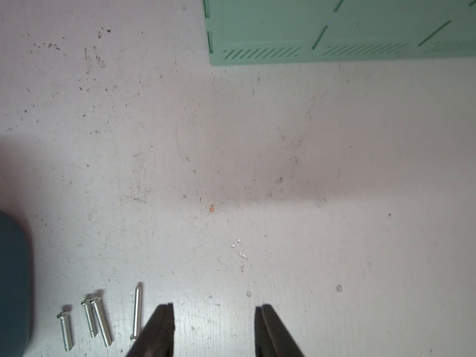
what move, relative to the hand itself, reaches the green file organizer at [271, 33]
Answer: 3.6 centimetres right, 11.4 centimetres up, 12.5 centimetres forward
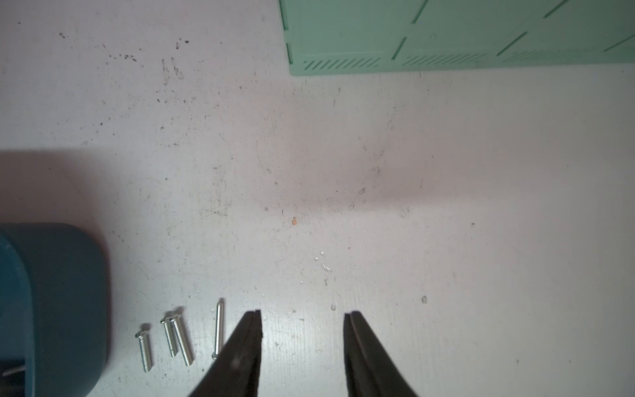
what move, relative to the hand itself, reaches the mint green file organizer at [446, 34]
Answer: 9.3 centimetres right, 11.3 centimetres up, 11.9 centimetres forward
